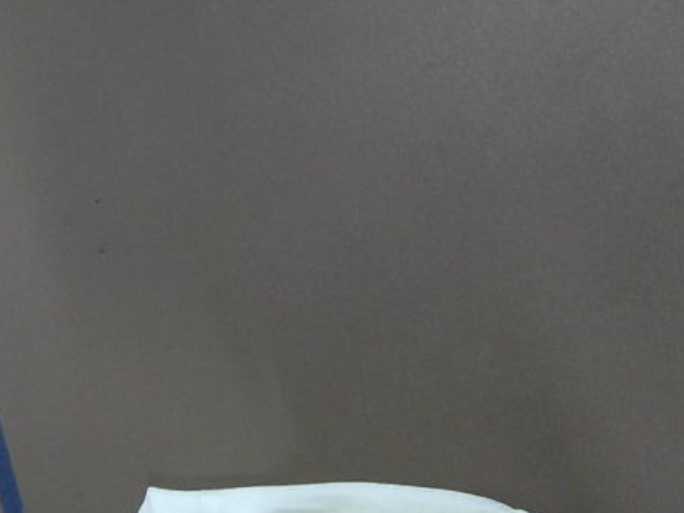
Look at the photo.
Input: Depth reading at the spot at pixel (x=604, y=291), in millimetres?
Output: 256 mm or so.
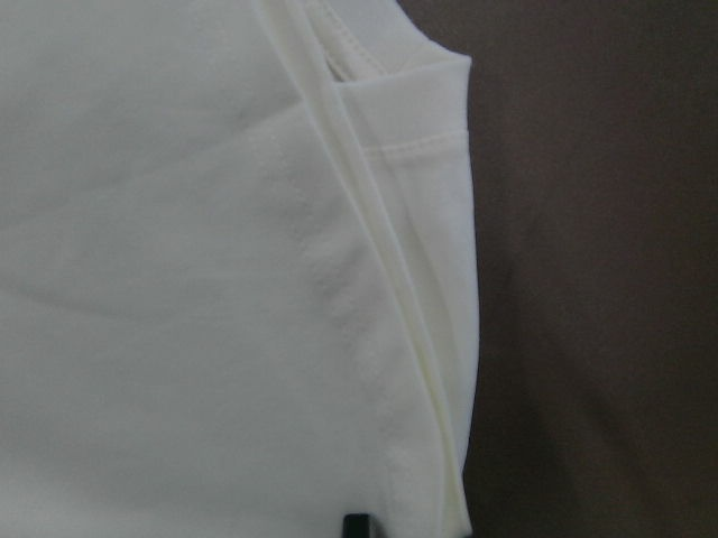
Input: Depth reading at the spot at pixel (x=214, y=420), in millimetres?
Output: 148 mm or so.
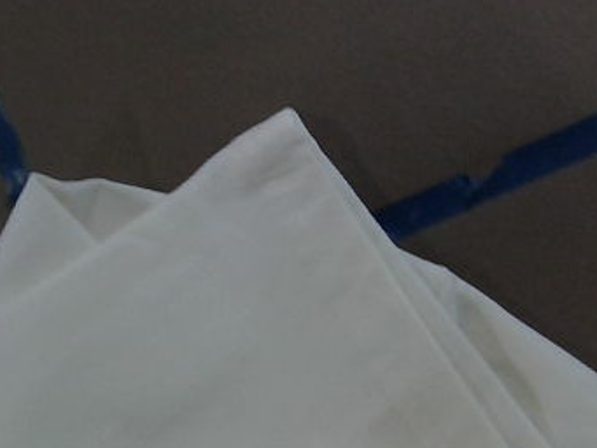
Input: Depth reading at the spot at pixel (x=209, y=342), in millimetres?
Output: 230 mm or so.
